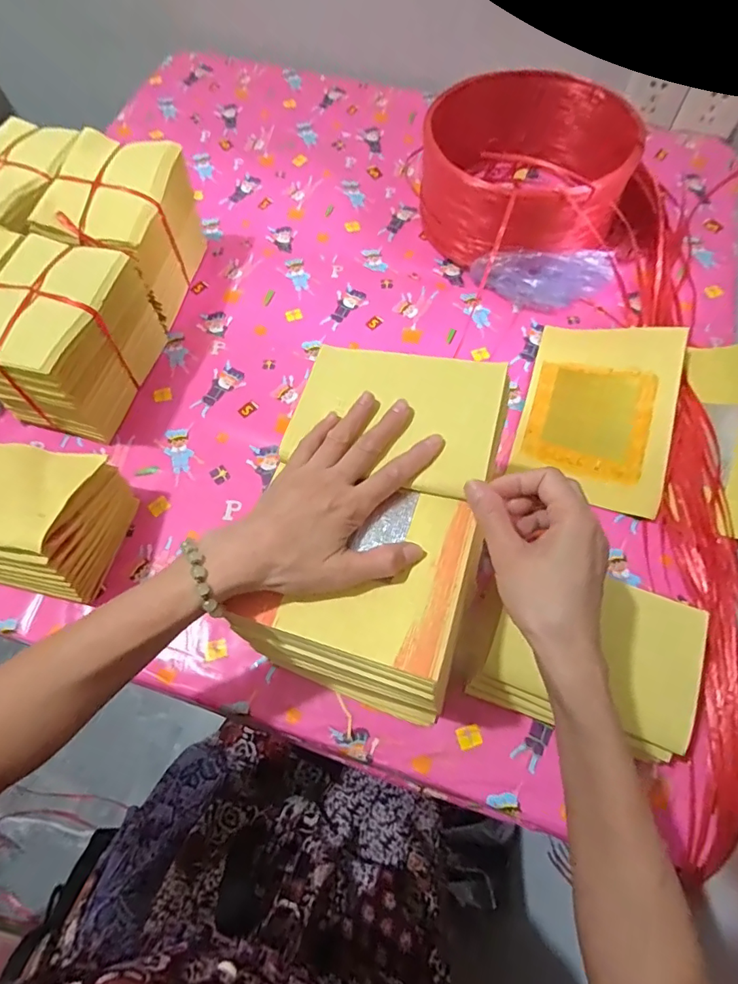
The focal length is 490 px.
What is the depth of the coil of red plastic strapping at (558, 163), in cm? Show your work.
Opposite edges: (421, 162), (640, 162)
True size ~ 29.4 cm
Size in pixels = 640 - 421 = 219 px
Distance = focal length * true size / size in pixels = 490 * 29.4 / 219 = 65.8 cm
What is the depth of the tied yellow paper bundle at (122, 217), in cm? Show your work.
Opposite edges: (59, 170), (204, 255)
True size ~ 21.1 cm
Size in pixels = sqrt((204 - 59)**2 + (255 - 170)**2) = 168 px
Distance = focal length * true size / size in pixels = 490 * 21.1 / 168 = 61.5 cm
